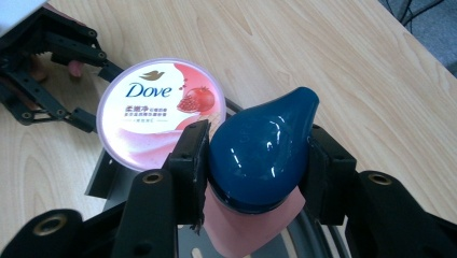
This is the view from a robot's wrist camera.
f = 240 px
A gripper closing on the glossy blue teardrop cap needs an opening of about 37 millimeters.
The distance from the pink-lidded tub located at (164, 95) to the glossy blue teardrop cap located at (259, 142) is 116 millimeters.
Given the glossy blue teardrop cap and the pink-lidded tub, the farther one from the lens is the pink-lidded tub.
